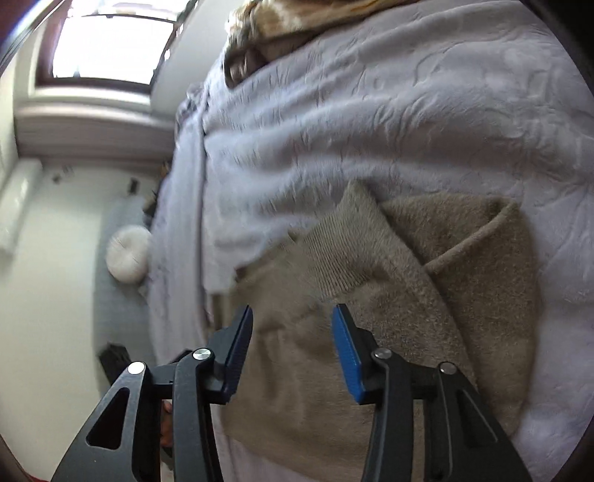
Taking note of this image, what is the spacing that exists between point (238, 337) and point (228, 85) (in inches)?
21.17

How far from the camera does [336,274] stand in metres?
0.192

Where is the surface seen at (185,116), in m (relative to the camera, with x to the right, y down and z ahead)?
(-0.538, -0.666, 0.893)

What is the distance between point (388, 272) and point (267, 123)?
271 millimetres

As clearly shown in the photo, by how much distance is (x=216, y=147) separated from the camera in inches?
19.91

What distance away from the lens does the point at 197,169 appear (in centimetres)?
59.4

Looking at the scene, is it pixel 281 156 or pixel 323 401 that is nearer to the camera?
pixel 323 401

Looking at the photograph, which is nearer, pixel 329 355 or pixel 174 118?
pixel 329 355

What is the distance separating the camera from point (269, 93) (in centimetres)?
30.1

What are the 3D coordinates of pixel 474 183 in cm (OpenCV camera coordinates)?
(11.1, -4.2, 10.4)

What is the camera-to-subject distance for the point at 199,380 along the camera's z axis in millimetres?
64

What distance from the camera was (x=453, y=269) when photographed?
0.363 ft

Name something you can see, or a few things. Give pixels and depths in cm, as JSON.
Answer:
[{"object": "round white cushion", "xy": [128, 256], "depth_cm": 112.1}]

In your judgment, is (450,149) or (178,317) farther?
(178,317)

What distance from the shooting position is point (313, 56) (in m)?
0.215

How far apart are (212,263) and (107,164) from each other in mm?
1843

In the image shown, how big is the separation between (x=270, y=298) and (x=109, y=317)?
4.616 feet

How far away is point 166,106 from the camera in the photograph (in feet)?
3.799
